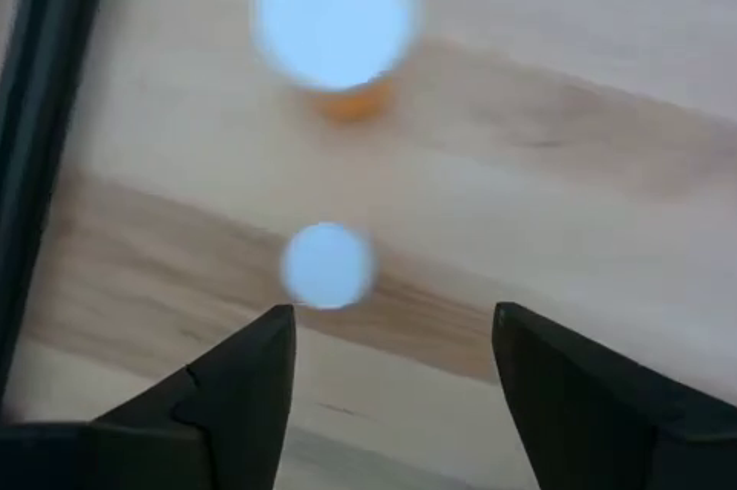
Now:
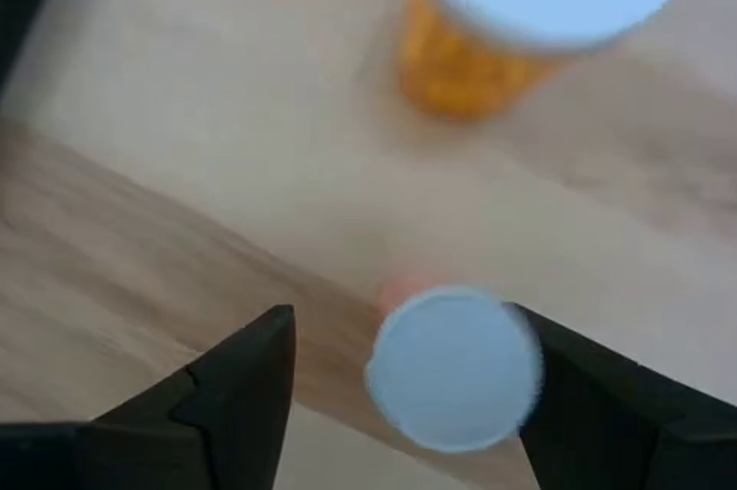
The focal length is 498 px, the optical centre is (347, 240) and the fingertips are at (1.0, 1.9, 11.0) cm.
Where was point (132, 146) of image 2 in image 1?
[155, 173]
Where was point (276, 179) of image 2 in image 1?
[257, 183]
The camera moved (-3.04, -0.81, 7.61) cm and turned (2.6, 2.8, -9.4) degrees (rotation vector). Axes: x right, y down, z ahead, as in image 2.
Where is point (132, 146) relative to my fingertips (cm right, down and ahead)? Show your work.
In image 1: (155, 173)
Lens distortion: small, but the shift is too small to rely on once the turn is undone
Depth ~ 14.6 cm
Right of the camera = (x - centre x) * depth / focal length = (132 - 347) * 14.6 / 498 = -6.3 cm
Down from the camera = (y - centre y) * depth / focal length = (146 - 240) * 14.6 / 498 = -2.8 cm
From the fingertips = (right, down, depth) - fingertips = (-6.3, -2.8, 14.6) - (1.0, 1.9, 11.0) = (-7.3, -4.7, 3.6) cm
Between the fingers? no
